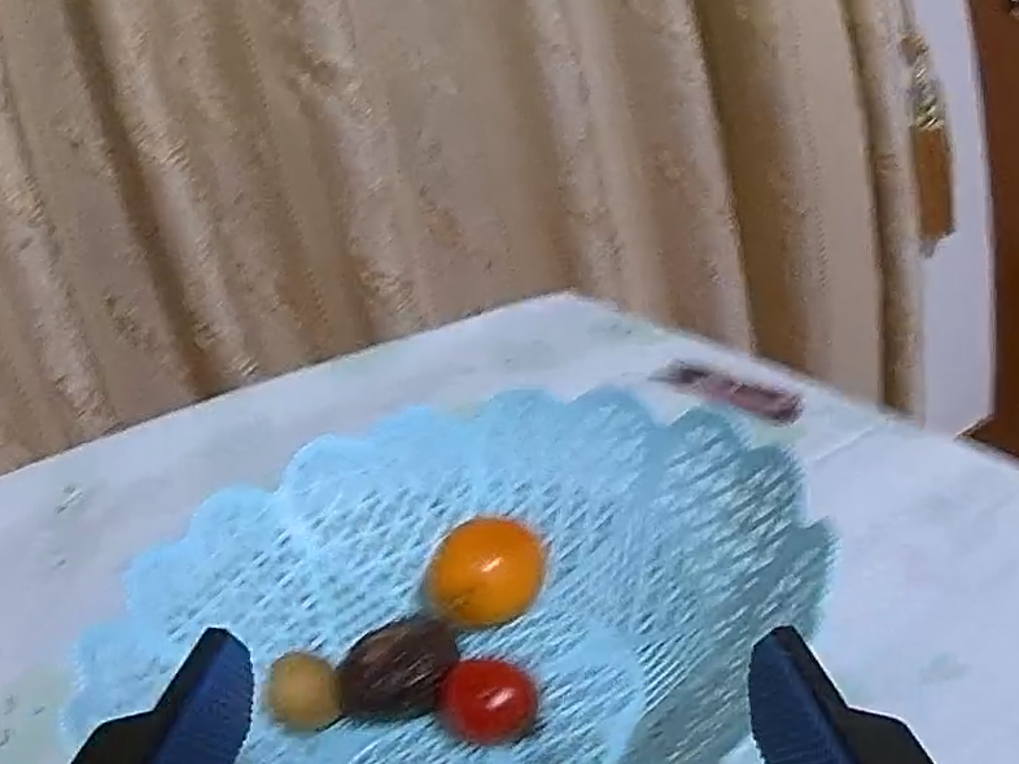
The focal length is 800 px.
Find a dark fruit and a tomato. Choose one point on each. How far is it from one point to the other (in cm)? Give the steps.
Dark fruit: pixel (389, 675), depth ~ 22.2 cm
Tomato: pixel (490, 698), depth ~ 20.6 cm
Offset across the image ~ 2.9 cm
Depth offset = 22.2 - 20.6 = 1.6 cm
Total distance = sqrt(offset across the image**2 + depth offset**2) = sqrt(2.9**2 + 1.6**2) = 3.3 cm
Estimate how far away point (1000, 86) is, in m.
1.107
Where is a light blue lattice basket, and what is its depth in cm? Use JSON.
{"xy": [685, 546], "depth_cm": 24.7}
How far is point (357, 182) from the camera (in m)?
0.661
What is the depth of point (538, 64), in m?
0.714
